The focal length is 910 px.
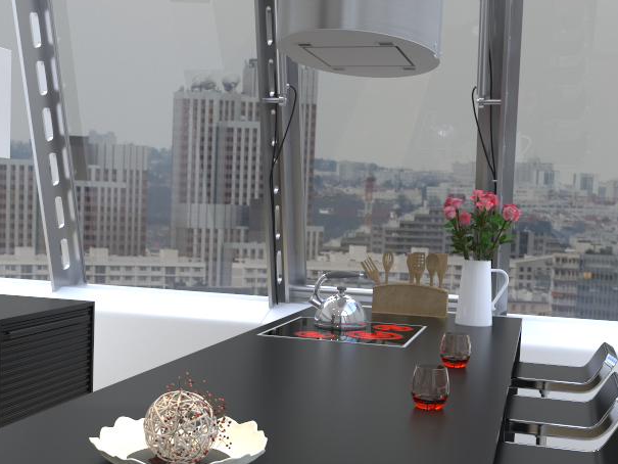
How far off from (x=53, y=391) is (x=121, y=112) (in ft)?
7.89

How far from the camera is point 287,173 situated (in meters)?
5.53

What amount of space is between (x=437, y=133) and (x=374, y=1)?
2.34 meters

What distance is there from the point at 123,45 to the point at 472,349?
3.37m

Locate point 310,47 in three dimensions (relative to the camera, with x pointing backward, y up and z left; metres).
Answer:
(-3.45, 0.69, 0.00)

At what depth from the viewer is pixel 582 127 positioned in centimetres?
515

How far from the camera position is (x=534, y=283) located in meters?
5.49

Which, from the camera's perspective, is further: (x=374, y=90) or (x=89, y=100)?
(x=89, y=100)

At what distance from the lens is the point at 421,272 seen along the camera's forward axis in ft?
14.1

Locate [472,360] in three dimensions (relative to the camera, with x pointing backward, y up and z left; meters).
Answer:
(-3.05, -0.43, -0.55)

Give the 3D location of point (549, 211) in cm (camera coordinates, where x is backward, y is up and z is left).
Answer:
(-534, 12, -139)

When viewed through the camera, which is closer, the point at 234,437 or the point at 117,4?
the point at 234,437

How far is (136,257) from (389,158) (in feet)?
6.18

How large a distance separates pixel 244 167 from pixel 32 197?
5.20 ft

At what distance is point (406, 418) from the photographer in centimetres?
215

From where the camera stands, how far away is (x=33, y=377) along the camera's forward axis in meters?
3.77

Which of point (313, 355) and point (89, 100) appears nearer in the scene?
point (313, 355)

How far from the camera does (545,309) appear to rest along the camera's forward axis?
18.1 ft

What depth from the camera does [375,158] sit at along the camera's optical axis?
217 inches

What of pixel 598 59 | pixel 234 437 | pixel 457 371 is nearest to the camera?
pixel 234 437

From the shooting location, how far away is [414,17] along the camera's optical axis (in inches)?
128

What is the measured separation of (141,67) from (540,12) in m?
2.41

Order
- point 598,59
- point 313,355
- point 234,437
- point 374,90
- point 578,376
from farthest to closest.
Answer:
point 374,90, point 598,59, point 578,376, point 313,355, point 234,437
